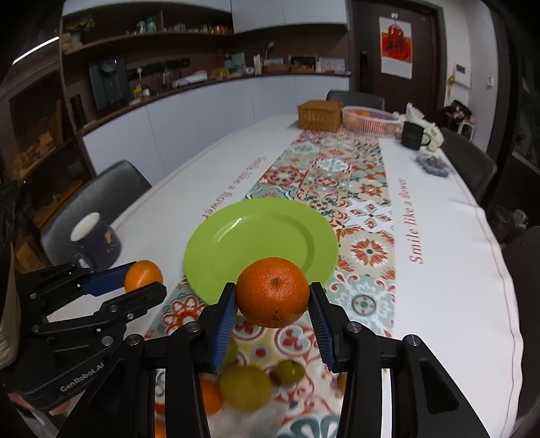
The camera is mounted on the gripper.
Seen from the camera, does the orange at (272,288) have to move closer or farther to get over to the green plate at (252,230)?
Farther.
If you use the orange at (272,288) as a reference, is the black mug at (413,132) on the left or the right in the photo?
Right.
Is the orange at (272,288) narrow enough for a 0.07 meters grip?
Yes.
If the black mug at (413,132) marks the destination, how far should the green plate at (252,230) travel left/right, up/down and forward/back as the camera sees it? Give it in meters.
0.534 meters right, 0.351 meters up, 0.221 meters forward.
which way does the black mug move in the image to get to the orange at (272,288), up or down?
Down.
